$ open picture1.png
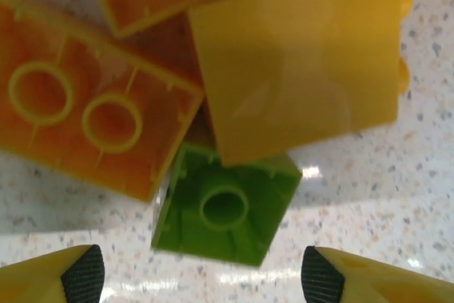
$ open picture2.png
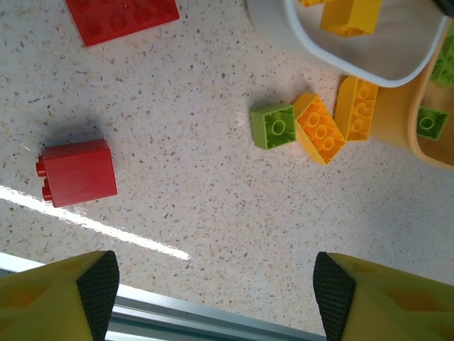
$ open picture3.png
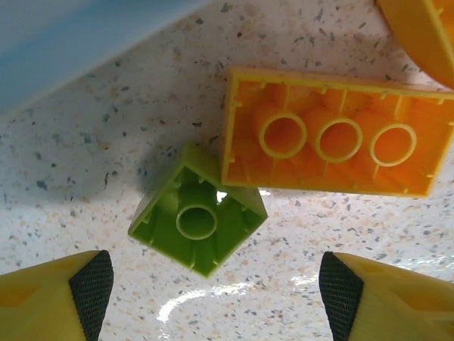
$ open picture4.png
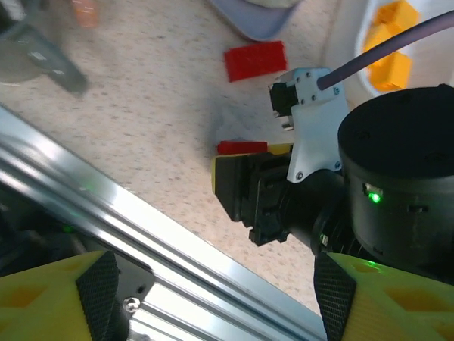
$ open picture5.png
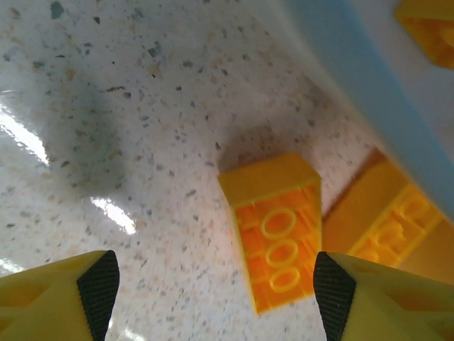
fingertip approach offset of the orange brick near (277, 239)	1.6 centimeters.
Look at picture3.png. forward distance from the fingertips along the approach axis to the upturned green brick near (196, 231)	0.6 centimeters.
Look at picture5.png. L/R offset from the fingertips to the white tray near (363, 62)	5.1 centimeters to the right.
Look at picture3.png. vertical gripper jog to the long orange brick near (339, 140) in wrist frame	3.8 centimeters up.
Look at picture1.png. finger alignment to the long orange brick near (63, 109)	3.1 centimeters to the left, then 4.9 centimeters up.
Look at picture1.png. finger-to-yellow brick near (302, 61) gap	6.4 centimeters.
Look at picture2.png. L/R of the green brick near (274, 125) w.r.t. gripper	Right.
